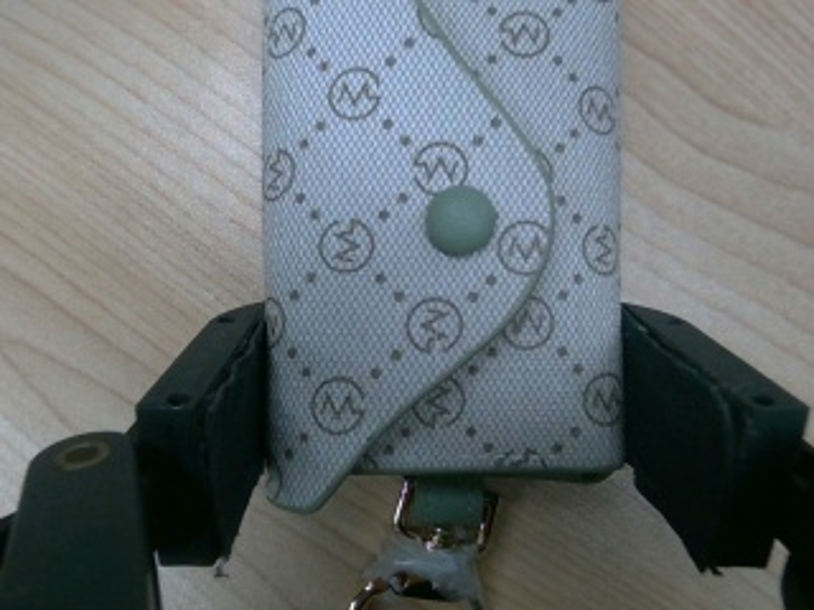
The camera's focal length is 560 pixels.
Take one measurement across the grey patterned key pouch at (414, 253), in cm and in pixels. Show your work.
Physical span ≈ 5.1 cm
Opposite edges: (266, 255), (617, 252)
Apparent span = √((617 - 266)² + (255 - 252)²) = 351 px
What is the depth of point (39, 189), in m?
0.113
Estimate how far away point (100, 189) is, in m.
0.112
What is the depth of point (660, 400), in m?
0.078
